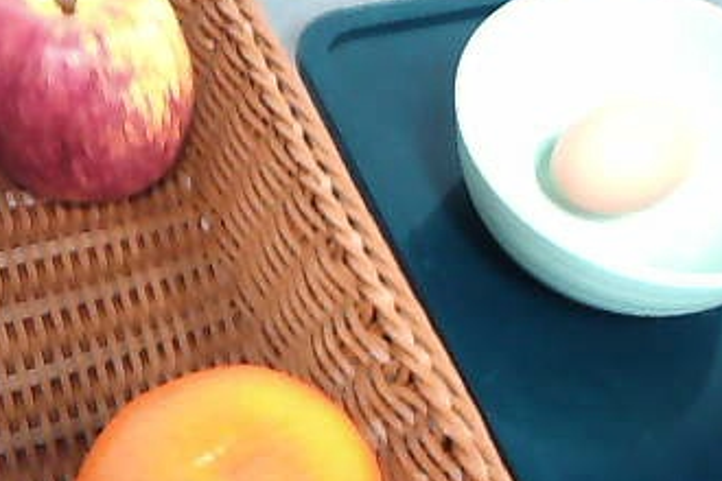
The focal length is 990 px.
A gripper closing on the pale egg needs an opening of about 0.055 m.
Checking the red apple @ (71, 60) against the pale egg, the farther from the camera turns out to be the pale egg.
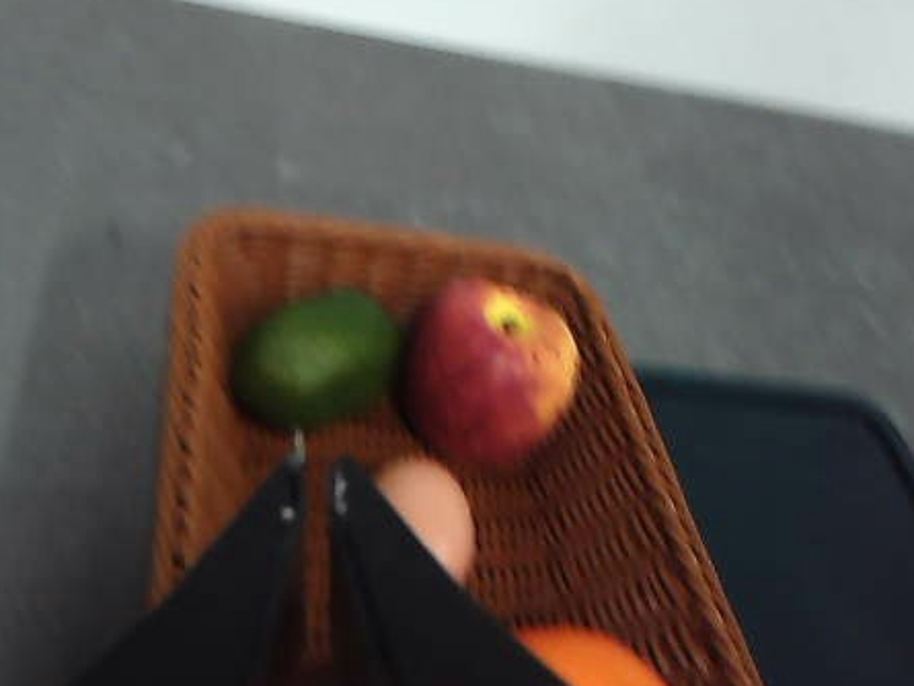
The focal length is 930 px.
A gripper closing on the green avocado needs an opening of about 0.051 m.
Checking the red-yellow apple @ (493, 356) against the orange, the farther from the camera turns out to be the red-yellow apple.
